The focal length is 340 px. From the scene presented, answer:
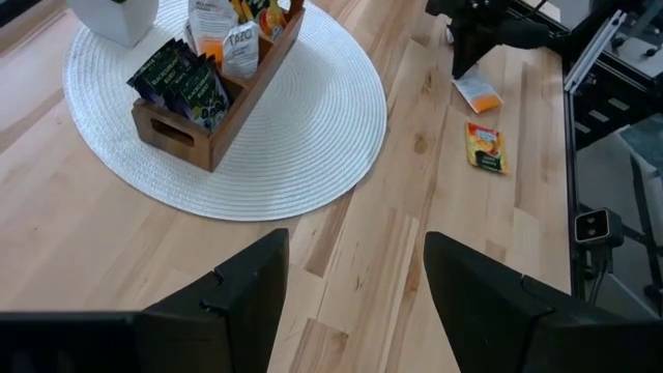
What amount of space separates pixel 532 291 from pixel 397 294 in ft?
1.007

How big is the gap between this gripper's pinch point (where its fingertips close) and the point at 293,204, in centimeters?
26.0

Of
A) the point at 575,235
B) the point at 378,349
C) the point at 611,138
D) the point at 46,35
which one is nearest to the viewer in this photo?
the point at 378,349

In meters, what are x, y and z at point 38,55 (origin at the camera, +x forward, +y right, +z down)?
(0.345, -0.306, -0.139)

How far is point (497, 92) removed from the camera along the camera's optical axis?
577 millimetres

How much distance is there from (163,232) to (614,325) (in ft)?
1.091

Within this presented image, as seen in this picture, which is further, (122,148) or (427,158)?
(427,158)

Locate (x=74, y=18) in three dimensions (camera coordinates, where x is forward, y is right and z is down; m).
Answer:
(0.374, -0.293, -0.193)

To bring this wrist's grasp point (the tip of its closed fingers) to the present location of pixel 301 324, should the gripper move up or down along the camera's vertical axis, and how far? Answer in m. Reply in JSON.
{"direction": "down", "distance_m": 0.109}

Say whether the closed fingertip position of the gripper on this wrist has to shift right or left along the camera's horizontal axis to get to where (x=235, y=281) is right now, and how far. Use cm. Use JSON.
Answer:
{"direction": "left", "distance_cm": 3.0}

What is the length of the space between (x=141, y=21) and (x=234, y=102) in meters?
0.152

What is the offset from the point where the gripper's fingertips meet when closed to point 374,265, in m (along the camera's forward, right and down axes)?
(0.255, 0.034, 0.064)

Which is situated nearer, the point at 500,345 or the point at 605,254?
the point at 500,345

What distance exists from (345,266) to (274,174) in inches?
4.99

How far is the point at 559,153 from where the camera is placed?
1.836 feet

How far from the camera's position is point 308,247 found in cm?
35.0

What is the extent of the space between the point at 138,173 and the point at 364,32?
0.392m

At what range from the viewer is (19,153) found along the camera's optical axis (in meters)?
0.301

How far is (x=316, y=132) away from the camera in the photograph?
41.4 cm

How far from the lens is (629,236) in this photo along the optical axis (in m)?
1.944

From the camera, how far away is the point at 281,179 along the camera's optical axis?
37.1 centimetres

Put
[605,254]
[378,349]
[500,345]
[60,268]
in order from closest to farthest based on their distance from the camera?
1. [500,345]
2. [60,268]
3. [378,349]
4. [605,254]

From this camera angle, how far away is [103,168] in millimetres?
319

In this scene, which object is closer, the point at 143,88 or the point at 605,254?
the point at 143,88

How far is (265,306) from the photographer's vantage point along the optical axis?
3.12 inches

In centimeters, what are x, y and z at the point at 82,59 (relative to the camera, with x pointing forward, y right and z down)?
(35.6, -26.9, -13.9)
